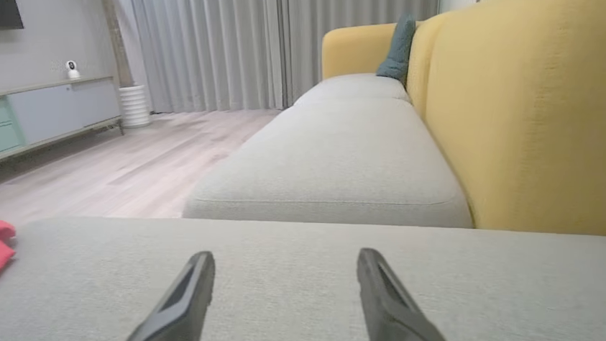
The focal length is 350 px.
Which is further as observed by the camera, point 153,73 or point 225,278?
point 153,73

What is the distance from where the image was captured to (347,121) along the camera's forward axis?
1.129 m

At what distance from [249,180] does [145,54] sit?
3.934 metres

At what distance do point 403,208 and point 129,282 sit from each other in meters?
0.456

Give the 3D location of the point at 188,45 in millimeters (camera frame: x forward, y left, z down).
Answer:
(3959, 1219, -1310)

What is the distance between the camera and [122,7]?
148.30 inches

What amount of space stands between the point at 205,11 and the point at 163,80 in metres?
0.871

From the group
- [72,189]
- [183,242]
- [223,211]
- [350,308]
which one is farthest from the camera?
[72,189]

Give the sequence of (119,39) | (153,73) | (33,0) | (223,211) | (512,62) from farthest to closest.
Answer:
(153,73) → (119,39) → (33,0) → (223,211) → (512,62)

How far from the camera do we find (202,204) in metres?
0.699

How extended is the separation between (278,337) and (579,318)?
0.241 m

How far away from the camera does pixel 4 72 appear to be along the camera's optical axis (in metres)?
2.464

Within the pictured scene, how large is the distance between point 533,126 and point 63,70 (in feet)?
11.332

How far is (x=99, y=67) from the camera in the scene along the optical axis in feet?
11.057

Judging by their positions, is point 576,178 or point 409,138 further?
point 409,138

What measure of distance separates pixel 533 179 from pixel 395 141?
1.346 ft

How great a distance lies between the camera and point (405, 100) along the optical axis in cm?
170.2

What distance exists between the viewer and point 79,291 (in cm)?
34.0

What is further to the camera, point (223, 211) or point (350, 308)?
point (223, 211)

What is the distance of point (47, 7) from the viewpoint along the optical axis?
2851 millimetres

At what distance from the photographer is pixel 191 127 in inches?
129.44

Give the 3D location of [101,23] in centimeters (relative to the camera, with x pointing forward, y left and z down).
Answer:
(342.0, 188.0, -136.2)

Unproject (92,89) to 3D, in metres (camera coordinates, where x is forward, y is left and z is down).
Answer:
(2.803, 1.649, -0.634)
